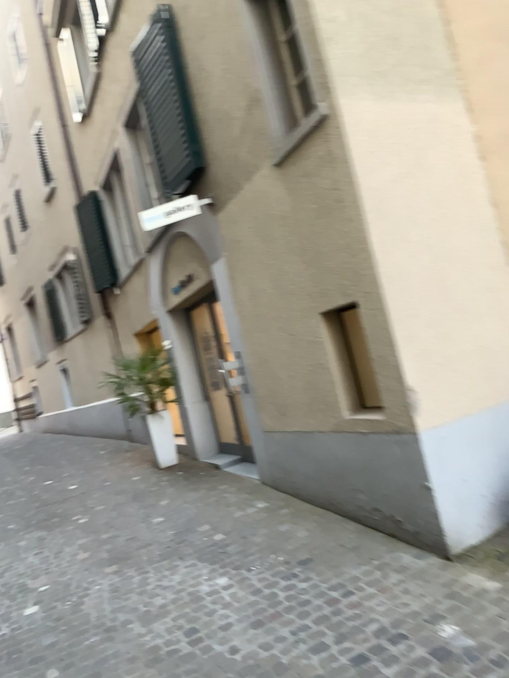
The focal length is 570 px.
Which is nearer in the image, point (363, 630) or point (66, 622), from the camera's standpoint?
point (363, 630)

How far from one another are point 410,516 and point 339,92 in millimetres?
2550

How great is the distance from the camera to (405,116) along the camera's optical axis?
3.55m

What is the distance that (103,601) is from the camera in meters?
3.52

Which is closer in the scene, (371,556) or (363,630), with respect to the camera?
(363,630)

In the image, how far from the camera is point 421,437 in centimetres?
322

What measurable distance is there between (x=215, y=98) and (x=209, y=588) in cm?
382

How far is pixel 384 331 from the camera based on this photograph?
3.31 meters

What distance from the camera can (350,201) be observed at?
3355mm

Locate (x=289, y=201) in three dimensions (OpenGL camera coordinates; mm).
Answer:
(237, 961, -4035)

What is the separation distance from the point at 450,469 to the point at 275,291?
190 cm

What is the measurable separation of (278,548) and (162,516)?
5.08ft

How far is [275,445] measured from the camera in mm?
4961

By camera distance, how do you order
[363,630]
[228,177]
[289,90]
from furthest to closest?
[228,177]
[289,90]
[363,630]

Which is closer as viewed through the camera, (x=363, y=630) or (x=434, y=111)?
(x=363, y=630)

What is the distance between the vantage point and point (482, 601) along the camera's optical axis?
8.79 ft

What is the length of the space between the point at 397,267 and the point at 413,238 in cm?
24

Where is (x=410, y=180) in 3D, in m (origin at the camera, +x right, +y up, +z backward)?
(0.95, 0.96, -3.49)

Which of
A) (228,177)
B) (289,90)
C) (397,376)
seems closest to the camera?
(397,376)

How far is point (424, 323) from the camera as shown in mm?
3352

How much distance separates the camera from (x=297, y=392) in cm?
445

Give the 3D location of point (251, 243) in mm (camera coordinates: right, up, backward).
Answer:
(-30, 773, -4719)

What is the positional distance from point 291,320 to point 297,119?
4.72ft
